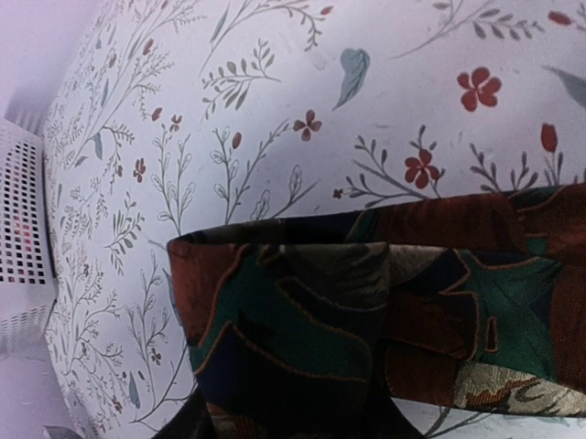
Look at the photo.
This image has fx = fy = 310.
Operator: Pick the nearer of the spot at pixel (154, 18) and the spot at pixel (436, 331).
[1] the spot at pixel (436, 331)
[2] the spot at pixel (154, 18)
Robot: 1
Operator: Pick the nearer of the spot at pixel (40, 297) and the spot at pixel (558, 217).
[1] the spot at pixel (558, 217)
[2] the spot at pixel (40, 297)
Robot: 1
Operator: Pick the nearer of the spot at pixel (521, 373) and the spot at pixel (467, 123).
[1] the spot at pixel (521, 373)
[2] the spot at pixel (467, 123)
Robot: 1
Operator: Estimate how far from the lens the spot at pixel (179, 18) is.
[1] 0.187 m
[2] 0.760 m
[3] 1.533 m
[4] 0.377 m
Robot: 1
